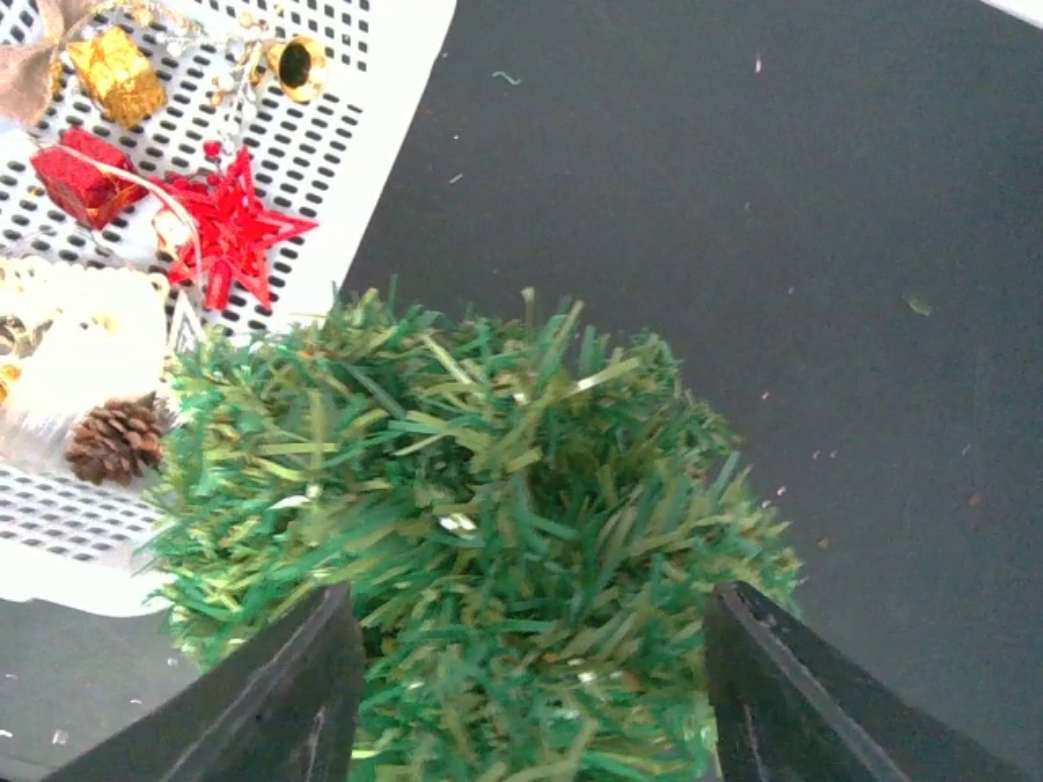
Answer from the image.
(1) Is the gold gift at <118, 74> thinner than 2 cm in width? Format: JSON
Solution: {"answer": false}
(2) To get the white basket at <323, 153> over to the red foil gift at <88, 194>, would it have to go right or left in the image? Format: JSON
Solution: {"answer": "left"}
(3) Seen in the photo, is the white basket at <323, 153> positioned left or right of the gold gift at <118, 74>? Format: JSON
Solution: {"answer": "right"}
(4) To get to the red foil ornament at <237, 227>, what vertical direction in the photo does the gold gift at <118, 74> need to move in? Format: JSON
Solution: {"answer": "down"}
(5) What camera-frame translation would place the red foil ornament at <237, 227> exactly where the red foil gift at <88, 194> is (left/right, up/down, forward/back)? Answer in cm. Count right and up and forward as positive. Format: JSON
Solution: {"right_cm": -6.4, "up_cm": 0.9, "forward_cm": -3.2}
